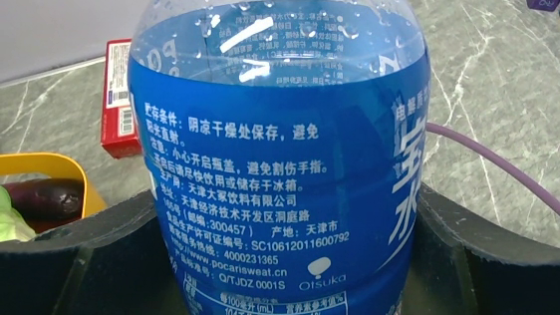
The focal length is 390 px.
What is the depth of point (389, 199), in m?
0.078
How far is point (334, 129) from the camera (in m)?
0.065
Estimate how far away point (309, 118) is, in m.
0.063
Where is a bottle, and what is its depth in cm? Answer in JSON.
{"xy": [280, 65], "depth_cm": 6.5}
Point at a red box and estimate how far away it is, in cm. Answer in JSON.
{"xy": [121, 142], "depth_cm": 50.1}
